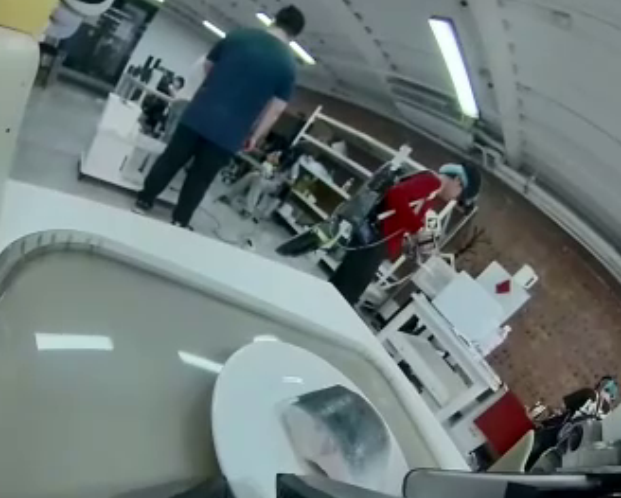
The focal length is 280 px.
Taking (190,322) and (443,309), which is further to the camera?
(443,309)

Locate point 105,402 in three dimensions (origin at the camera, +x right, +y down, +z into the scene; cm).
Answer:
(-8.1, 5.7, 8.3)

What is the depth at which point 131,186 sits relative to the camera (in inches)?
79.61

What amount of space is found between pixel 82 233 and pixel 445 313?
1624 mm

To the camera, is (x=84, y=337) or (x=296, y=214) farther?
(x=296, y=214)

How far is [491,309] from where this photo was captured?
1.409 meters

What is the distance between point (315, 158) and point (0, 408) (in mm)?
5094

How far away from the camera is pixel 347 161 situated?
4.359 metres

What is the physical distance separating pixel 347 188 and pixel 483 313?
3121mm

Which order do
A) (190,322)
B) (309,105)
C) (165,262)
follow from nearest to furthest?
1. (190,322)
2. (165,262)
3. (309,105)

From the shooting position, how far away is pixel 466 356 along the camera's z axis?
1.218 m

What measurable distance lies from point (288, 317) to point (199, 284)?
0.092 m

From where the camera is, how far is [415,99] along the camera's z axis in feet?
12.503

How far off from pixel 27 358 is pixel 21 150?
104.78 inches

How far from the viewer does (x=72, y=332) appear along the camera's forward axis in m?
0.098

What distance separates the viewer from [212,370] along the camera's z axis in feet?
0.464

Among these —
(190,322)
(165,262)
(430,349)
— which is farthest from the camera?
(430,349)

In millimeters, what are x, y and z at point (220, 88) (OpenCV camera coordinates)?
(-487, -974, 1630)

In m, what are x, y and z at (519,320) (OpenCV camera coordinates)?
(2.465, 0.688, 3.021)

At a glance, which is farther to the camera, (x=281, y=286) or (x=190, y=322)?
(x=281, y=286)

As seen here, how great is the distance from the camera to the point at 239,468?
0.094 m

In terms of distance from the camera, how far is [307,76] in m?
5.582

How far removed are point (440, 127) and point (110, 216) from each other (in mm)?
4451
